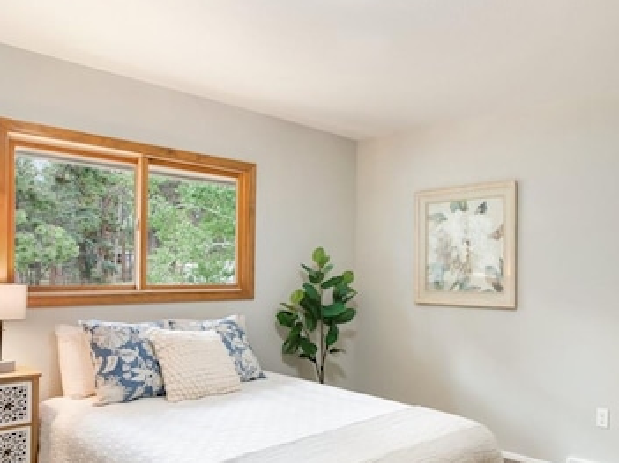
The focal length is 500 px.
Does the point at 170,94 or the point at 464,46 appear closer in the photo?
the point at 464,46

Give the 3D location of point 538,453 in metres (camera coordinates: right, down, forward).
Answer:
(1.57, 1.52, 3.14)

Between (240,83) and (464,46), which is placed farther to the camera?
(240,83)

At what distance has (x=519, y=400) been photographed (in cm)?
328

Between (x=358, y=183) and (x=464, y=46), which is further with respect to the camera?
(x=358, y=183)

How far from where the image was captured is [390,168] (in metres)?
4.34

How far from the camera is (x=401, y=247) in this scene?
13.8 ft

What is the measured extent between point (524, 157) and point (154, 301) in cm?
270

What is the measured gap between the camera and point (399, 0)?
7.34 feet

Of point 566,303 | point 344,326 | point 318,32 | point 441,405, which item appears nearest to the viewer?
point 318,32

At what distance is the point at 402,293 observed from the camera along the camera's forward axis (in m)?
4.14

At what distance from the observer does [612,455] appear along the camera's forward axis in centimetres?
278

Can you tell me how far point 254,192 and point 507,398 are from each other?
94.7 inches

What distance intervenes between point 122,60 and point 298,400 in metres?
2.17

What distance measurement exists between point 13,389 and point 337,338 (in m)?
2.30

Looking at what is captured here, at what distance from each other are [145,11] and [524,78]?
208 cm

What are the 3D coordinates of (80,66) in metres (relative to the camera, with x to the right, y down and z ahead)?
(-1.29, -0.95, 3.29)

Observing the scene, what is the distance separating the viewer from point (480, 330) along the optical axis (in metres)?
3.58

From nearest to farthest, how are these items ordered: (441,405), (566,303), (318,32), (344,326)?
(318,32) → (566,303) → (441,405) → (344,326)

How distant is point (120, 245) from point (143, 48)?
1.25m

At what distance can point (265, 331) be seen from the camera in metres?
3.97

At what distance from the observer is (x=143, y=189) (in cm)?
354

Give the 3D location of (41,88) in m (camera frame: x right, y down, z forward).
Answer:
(-1.44, -0.77, 3.15)
